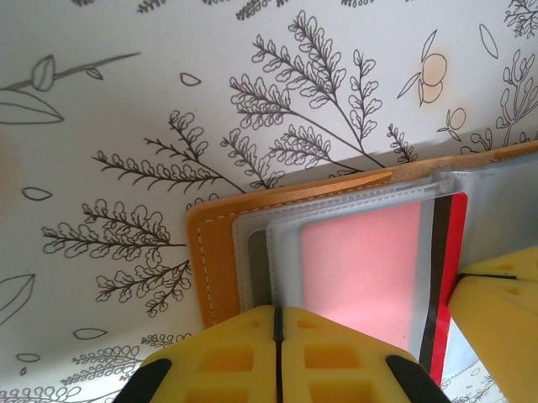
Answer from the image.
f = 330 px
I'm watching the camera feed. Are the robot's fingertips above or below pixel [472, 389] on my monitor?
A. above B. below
A. above
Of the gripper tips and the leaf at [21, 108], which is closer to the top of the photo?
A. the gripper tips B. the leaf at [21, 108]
B. the leaf at [21, 108]
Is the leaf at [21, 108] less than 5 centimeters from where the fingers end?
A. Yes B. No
B. No
